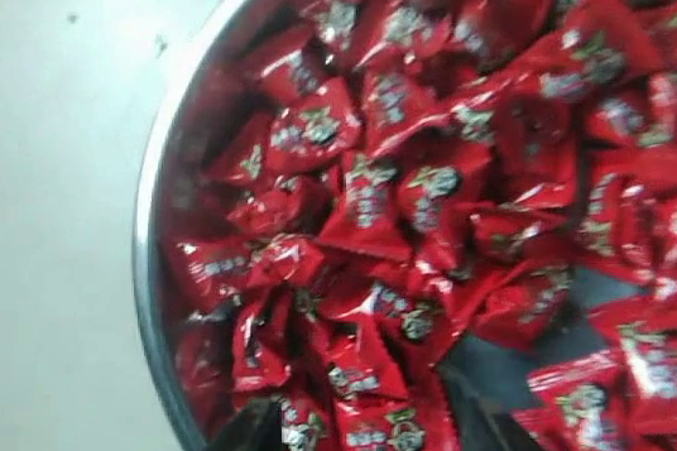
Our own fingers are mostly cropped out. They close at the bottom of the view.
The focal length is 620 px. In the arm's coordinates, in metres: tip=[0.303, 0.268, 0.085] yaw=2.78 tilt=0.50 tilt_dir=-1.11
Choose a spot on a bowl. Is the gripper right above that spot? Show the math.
Bowl: at (198, 114)
Where the gripper would land: (475, 366)
Offset right in the picture ≈ -0.095 m
Offset up in the picture ≈ 0.086 m
Picture right, in the arm's axes = (cos(yaw), sin(yaw)) = (cos(2.78), sin(2.78)) = (-0.935, 0.354)
Picture up, in the arm's axes = (-sin(yaw), cos(yaw)) = (-0.354, -0.935)
Move = offset right × picture right + offset up × picture up = -0.095 × (-0.935, 0.354) + 0.086 × (-0.354, -0.935) = (0.058, -0.114) m
New position = tip + move = (0.303, 0.268) + (0.058, -0.114) = (0.361, 0.154) m
Length of the move = √(0.058² + (-0.114)²) = 0.128 m
Lined up (within 0.02 m)? 0.128 ≥ 0.02, so no
